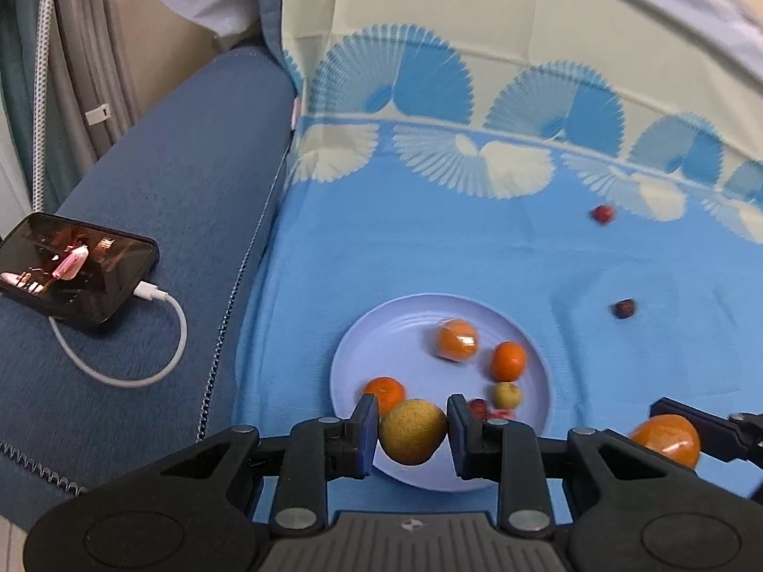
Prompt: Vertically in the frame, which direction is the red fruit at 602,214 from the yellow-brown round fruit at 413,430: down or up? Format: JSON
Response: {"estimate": "up"}

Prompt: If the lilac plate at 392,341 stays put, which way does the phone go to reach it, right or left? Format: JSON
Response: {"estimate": "right"}

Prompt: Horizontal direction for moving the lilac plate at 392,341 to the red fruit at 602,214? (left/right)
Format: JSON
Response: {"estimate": "right"}

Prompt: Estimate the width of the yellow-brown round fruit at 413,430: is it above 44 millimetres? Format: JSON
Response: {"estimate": false}

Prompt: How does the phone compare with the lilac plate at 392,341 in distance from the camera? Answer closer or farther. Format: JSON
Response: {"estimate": "closer"}

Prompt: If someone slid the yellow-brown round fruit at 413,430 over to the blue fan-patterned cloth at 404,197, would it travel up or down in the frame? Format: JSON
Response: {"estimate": "up"}

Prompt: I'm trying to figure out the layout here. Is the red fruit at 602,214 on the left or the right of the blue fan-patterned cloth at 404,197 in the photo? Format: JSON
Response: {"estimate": "right"}

